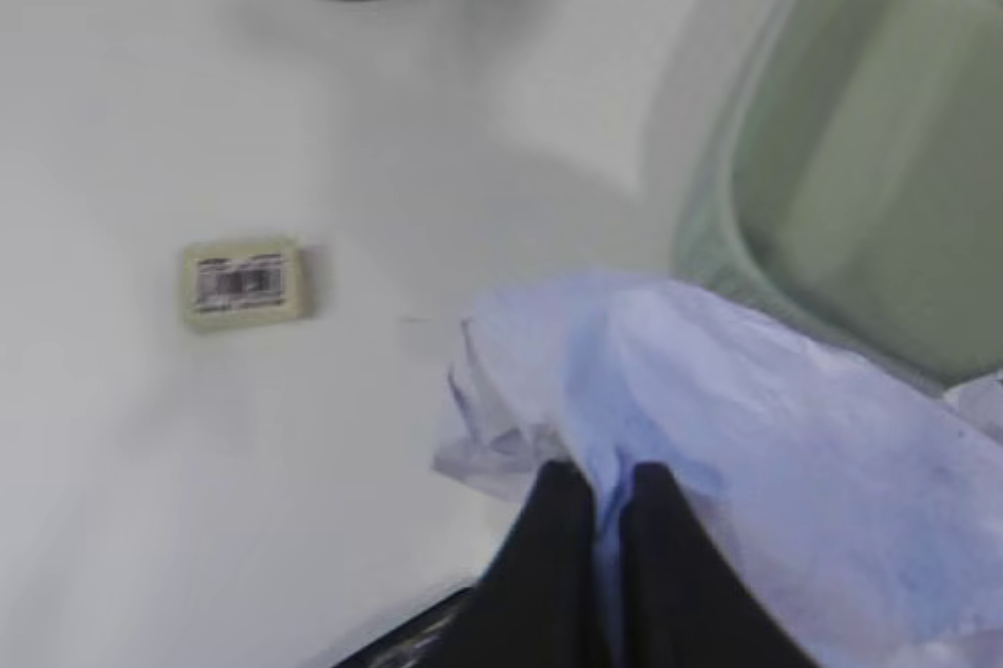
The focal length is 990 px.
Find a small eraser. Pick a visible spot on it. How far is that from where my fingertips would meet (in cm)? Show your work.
Where the fingertips would meet: pixel (599, 492), depth ~ 12.1 cm
Small eraser: pixel (237, 283), depth ~ 28.5 cm
Ahead = object depth - fingertip depth = 28.5 - 12.1 = 16.4 cm
Right of the fingertips ~ -10.6 cm
Down from the fingertips ~ -2.6 cm
Total distance = sqrt(ahead**2 + right**2 + down**2) = sqrt(16.4**2 + (-10.6)**2 + (-2.6)**2) = 19.7 cm
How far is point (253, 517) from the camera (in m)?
0.278
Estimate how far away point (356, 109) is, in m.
0.320
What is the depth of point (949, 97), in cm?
36.6
